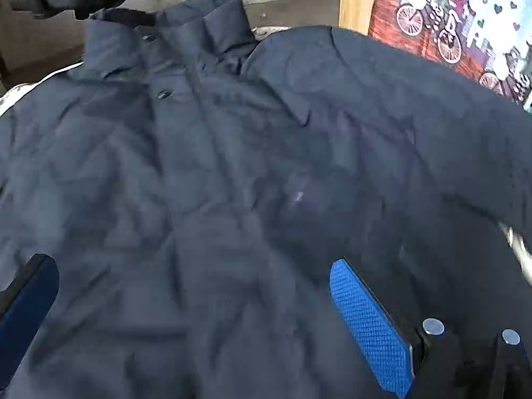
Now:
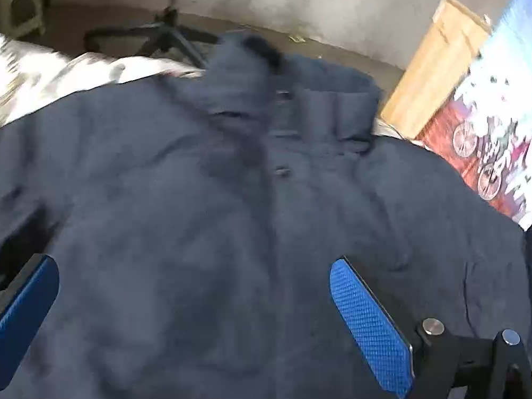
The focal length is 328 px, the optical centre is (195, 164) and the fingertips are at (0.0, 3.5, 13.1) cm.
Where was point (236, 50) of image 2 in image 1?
[100, 24]
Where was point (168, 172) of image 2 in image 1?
[65, 125]
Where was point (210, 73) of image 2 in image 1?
[88, 50]
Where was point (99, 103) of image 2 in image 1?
[19, 107]
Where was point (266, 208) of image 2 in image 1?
[149, 123]
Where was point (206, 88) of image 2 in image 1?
[89, 62]
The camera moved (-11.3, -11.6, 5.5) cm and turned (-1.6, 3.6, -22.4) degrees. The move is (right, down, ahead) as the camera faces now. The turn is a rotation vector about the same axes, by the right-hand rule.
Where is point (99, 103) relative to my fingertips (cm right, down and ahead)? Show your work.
Same point in image 1: (19, 107)
Lens distortion: too large to triangulate
Estimated depth: about 32.6 cm
Right of the camera: about -10.0 cm
Down from the camera: about -6.3 cm
From the fingertips = (right, down, depth) - fingertips = (-10.0, -6.3, 32.6) - (0.0, 3.5, 13.1) = (-10.0, -9.8, 19.5) cm
Between the fingers? no
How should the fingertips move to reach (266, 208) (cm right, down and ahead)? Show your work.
Same point in image 1: (149, 123)
Lens distortion: small
With the camera's turn undone = (149, 123) rotated by (1.6, -3.6, 22.4) degrees = (149, 95)
Disparity in x = 149 - 266 = -117 px
Pixels from centre = 149 - 195 = -46 px
Depth = (focal length * move right - pixels from centre * move ahead) / disparity = (328 * (-11.3) - (-46) * 5.5) / (-117) = (-3706.4 - (-253)) / (-117) = -3453.4 / (-117) = 29.5 cm
Right of the camera: about 6.5 cm
Down from the camera: about 4.1 cm
From the fingertips = (right, down, depth) - fingertips = (6.5, 4.1, 29.5) - (0.0, 3.5, 13.1) = (6.5, 0.6, 16.4) cm
Between the fingers? no
